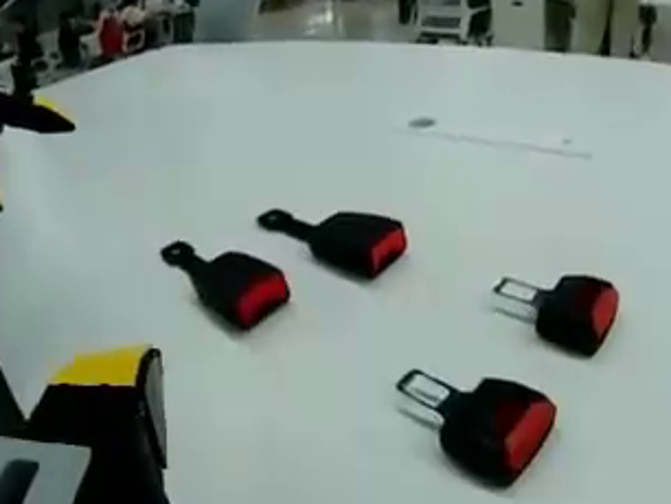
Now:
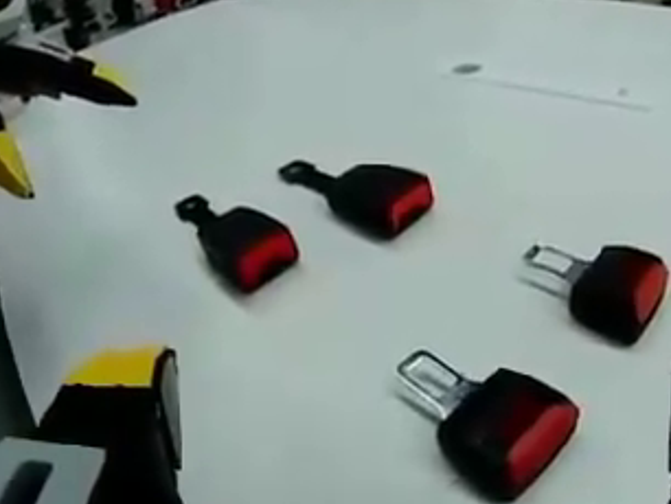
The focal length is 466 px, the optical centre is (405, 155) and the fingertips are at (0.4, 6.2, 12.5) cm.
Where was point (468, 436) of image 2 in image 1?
[469, 432]
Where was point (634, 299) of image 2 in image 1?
[592, 318]
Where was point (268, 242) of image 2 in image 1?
[261, 283]
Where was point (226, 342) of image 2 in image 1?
[227, 374]
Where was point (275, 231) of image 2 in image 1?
[267, 273]
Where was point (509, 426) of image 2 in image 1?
[501, 422]
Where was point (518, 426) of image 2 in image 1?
[509, 421]
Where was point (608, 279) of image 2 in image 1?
[568, 303]
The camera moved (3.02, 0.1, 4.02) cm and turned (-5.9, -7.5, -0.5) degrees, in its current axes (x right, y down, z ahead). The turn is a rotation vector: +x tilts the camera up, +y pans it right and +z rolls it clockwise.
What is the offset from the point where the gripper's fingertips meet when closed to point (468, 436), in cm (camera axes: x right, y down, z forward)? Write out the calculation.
Same point in image 1: (469, 432)
Lens distortion: too large to triangulate
Depth ≈ 16.4 cm
Right of the camera ≈ 2.6 cm
Down from the camera ≈ 11.5 cm
From the fingertips = (right, down, depth) − fingertips = (2.6, 11.5, 16.4) − (0.4, 6.2, 12.5) = (2.2, 5.3, 3.9) cm
Between the fingers? no
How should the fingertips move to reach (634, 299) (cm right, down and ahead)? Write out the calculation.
Same point in image 1: (592, 318)
Lens distortion: too large to triangulate
Depth ≈ 21.3 cm
Right of the camera ≈ 11.9 cm
Down from the camera ≈ 7.5 cm
From the fingertips = (right, down, depth) − fingertips = (11.9, 7.5, 21.3) − (0.4, 6.2, 12.5) = (11.5, 1.3, 8.8) cm
Between the fingers? no
